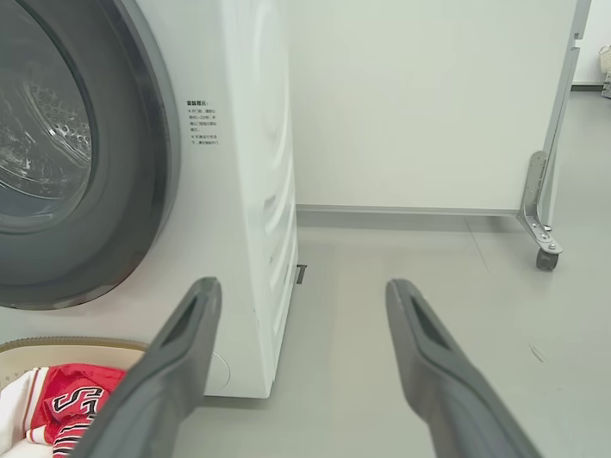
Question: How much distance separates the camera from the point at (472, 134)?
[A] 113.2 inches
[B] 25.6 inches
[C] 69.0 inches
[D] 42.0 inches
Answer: D

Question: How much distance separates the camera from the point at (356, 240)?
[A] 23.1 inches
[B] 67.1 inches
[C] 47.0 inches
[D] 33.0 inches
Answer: C

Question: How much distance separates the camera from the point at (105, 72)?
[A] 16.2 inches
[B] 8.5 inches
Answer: A

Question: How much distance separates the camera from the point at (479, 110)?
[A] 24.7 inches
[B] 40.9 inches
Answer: B

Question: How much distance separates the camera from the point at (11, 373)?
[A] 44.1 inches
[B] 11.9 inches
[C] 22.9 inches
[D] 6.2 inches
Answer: C

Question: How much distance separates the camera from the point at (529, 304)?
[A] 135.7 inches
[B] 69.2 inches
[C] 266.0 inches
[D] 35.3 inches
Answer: D

